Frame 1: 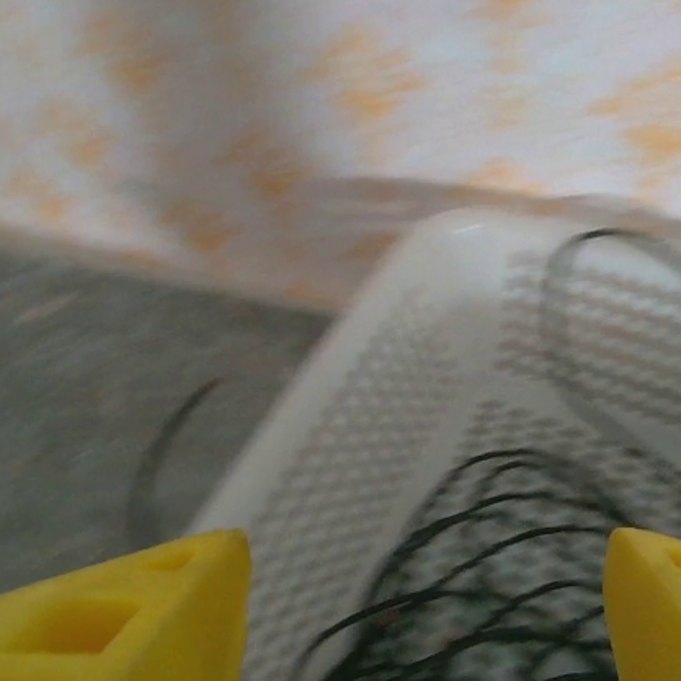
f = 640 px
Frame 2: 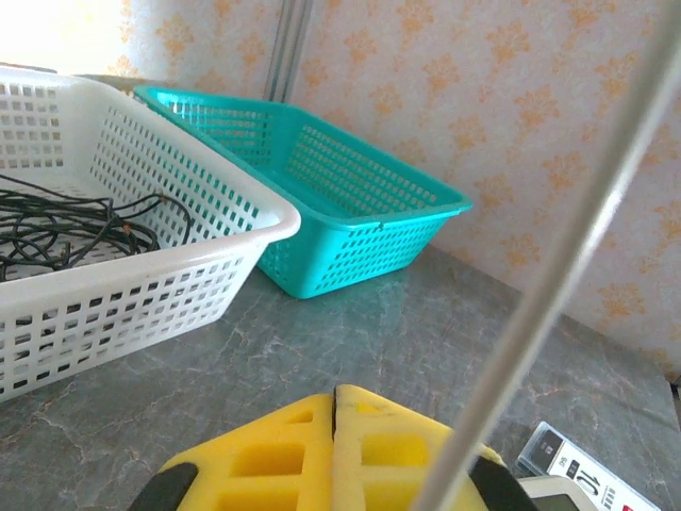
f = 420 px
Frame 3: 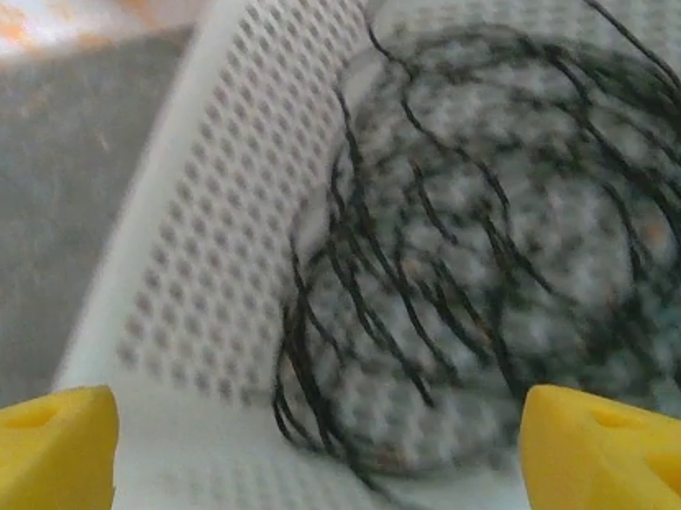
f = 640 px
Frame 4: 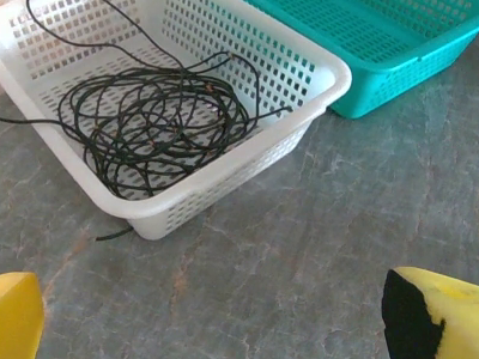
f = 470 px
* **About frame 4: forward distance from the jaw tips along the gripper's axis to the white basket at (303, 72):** 380 mm
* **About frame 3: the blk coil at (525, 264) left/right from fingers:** right 91 mm
